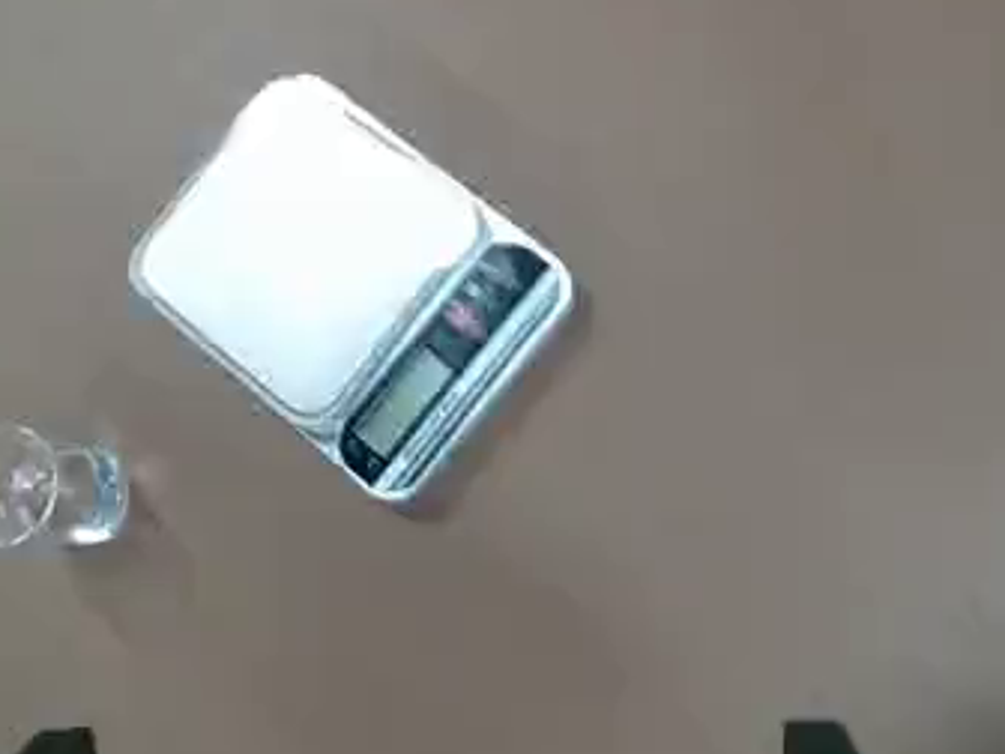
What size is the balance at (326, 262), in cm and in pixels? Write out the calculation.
True size ≈ 19.6 cm
Endpoints: (208, 165), (494, 401)
Size in the image = √((494 − 208)² + (401 − 165)²) = 371 px
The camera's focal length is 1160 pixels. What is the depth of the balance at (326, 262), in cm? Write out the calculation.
Depth = focal length × true size / size in the image = 1160 × 19.6 / 371 = 61.3 cm
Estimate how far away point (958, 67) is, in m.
0.575
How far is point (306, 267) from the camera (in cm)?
58.5
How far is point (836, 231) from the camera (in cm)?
56.9
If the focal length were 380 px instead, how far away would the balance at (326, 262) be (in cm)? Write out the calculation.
Depth = focal length × true size / size in the image = 380 × 19.6 / 371 = 20.1 cm
